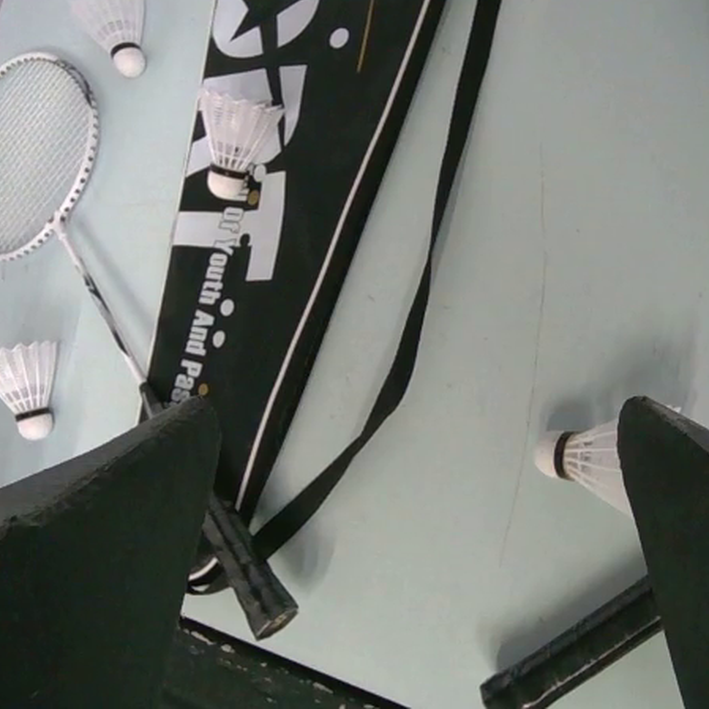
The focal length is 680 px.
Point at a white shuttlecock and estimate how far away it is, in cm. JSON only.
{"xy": [108, 2], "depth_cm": 59.3}
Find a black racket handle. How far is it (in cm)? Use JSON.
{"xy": [622, 622], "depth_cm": 34.6}
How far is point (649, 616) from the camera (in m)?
0.342
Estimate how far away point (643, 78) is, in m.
0.414
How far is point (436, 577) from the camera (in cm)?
40.8
